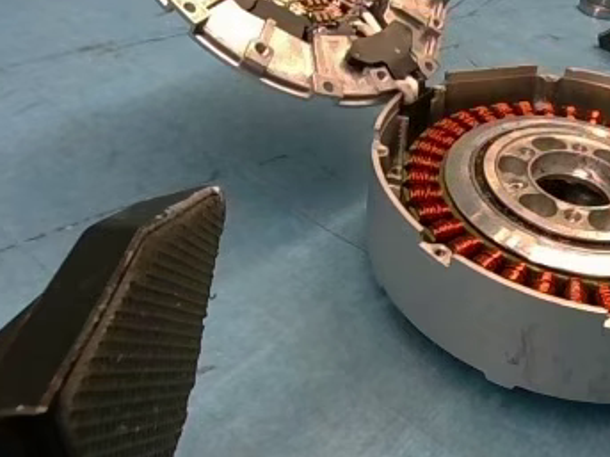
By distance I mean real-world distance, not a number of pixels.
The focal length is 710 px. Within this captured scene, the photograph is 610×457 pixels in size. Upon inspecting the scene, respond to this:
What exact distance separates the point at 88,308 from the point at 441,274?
0.239ft

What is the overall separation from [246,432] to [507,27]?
21.6 cm

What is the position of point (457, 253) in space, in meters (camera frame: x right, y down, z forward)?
(0.030, 0.005, 0.137)

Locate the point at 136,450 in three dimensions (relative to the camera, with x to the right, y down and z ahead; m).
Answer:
(-0.017, 0.023, 0.079)

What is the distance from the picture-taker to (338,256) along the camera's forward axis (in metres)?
0.173

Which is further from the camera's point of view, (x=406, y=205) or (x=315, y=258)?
(x=315, y=258)

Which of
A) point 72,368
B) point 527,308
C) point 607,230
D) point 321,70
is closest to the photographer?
point 72,368

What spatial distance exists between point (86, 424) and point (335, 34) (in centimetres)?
13.0

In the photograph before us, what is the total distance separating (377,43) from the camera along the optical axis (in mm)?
174

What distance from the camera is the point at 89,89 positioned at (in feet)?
0.758

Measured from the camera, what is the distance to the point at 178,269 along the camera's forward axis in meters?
0.092

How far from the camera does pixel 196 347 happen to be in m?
0.099

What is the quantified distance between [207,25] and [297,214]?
0.181 ft

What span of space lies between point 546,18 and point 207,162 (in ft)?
0.594

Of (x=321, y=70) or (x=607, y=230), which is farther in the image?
(x=321, y=70)

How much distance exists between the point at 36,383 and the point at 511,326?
0.084 m

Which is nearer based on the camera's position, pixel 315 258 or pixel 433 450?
pixel 433 450

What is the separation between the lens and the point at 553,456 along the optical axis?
132mm

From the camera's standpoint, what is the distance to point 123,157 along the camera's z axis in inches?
7.97

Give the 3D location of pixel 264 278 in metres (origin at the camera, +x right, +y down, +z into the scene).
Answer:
(-0.009, 0.011, 0.167)

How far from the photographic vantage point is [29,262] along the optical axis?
0.171 m

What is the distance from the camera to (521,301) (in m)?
0.120

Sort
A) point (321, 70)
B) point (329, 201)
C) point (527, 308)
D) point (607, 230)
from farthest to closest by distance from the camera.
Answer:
point (329, 201) > point (321, 70) > point (607, 230) > point (527, 308)
